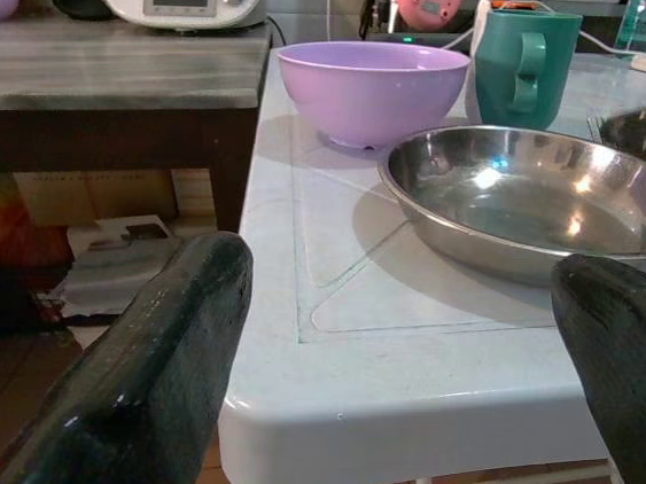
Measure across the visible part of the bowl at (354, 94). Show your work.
True size ~ 11.9 cm
Opposite edges: (289, 94), (458, 94)
Apparent size = 458 - 289 = 169 px
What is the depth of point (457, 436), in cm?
16.0
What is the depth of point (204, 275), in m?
0.077
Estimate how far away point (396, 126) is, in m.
0.318
